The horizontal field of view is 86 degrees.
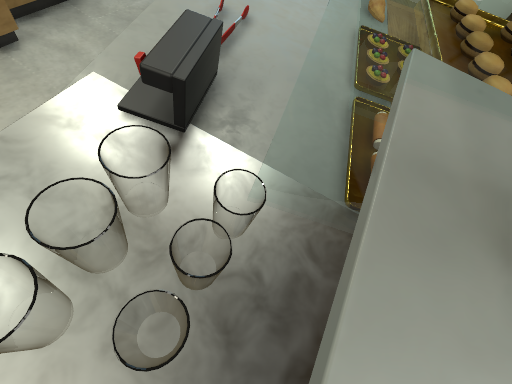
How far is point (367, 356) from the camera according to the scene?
11.5cm

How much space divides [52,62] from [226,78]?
1623 mm

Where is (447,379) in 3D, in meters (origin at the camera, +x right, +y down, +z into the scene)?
(0.081, 0.080, 0.117)

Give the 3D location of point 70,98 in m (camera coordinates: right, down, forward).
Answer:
(-0.313, -0.158, 0.466)

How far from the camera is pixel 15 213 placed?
0.356 m

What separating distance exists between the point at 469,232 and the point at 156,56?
42.4 cm

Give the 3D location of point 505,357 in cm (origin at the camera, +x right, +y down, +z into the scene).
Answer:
(11.6, 7.7, 12.8)

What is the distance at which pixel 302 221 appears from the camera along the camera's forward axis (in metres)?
0.445

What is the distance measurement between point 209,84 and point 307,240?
1.156 ft

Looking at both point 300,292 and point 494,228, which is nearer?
point 494,228

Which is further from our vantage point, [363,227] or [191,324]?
[191,324]

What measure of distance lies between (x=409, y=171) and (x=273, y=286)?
26.1 cm

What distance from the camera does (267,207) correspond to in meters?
0.444

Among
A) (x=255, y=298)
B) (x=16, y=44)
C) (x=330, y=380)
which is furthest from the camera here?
(x=16, y=44)

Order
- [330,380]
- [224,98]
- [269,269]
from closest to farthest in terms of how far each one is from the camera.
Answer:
[330,380], [269,269], [224,98]

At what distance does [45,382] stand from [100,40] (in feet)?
6.852

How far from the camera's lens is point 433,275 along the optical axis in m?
0.142

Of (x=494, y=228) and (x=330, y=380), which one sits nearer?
(x=330, y=380)

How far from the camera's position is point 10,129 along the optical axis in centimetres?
41.3

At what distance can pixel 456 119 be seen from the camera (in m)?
0.220

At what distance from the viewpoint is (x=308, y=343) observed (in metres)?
0.355

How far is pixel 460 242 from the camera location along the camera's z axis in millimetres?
157

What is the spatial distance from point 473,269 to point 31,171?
50.0cm
